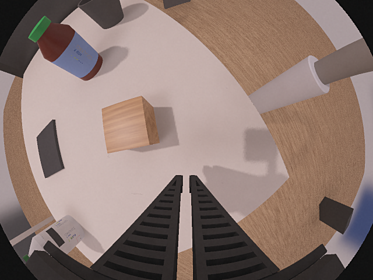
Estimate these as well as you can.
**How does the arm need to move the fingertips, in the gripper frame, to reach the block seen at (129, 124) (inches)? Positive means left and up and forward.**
(2.0, 1.6, 0.7)

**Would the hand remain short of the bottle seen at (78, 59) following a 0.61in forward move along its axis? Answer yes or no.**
yes

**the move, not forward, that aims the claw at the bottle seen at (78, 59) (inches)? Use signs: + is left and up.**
(5.6, 5.2)

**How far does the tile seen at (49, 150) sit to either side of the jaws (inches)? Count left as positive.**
10.4

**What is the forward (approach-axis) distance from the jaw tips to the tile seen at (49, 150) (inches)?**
1.7

